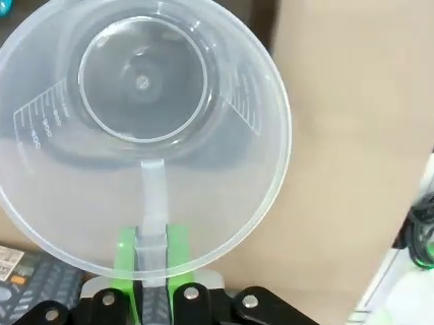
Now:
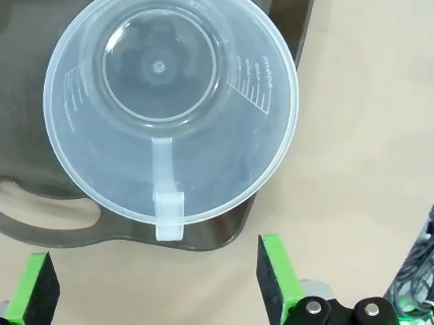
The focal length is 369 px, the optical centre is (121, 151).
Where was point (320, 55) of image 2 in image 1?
[306, 5]
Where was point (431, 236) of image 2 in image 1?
out of view
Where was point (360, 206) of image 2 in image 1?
[362, 137]
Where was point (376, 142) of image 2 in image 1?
[369, 78]
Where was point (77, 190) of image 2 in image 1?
hidden
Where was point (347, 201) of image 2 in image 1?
[348, 132]
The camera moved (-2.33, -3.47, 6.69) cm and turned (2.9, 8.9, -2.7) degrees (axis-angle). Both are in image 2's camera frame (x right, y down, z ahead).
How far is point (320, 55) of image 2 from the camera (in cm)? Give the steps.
Same point in image 1: (306, 5)
Lens distortion: too large to triangulate
Depth by eye ≈ 23.1 cm
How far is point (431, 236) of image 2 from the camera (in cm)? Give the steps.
Same point in image 1: out of view, so can't triangulate
Depth by eye ≈ 42.3 cm
